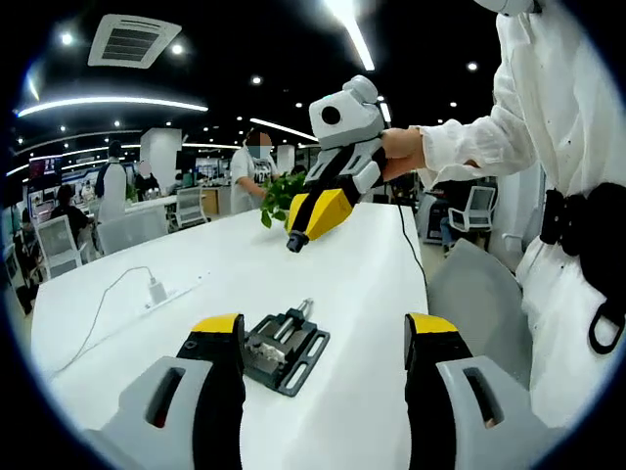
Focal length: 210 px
i need the depth for the leafy plant at (x=285, y=196)
Tell me briefly. The depth of the leafy plant at (x=285, y=196) is 824 millimetres.
What distance is there between the leafy plant at (x=285, y=196) and pixel (x=174, y=341)? Tell me briefly. Taking depth into account, the leafy plant at (x=285, y=196) and pixel (x=174, y=341) are 662 millimetres apart.
Measure pixel (x=230, y=245) to pixel (x=394, y=243), straight line. Tell me briefly. Measured point to point, pixel (x=230, y=245) and pixel (x=394, y=243) are 701 millimetres apart.
Estimate the real-world distance between pixel (x=251, y=353) and pixel (x=424, y=283). Tell me briefly. Between pixel (x=251, y=353) and pixel (x=424, y=283), the distance is 477 millimetres.
